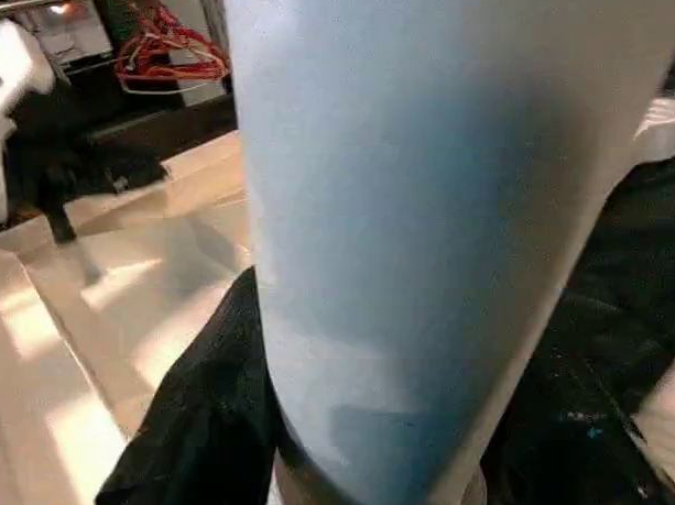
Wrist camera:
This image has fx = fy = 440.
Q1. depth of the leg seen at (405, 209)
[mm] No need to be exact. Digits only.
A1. 47

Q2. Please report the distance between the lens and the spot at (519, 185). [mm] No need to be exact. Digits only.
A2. 45

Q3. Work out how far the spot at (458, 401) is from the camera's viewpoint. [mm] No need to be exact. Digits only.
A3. 61

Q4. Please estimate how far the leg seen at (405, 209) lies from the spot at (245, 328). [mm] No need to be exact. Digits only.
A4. 41

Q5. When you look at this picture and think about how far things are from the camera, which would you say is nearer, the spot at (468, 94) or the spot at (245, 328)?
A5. spot at (468, 94)

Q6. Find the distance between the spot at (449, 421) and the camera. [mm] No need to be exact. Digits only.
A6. 64

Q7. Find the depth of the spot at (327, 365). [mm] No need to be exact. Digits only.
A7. 62

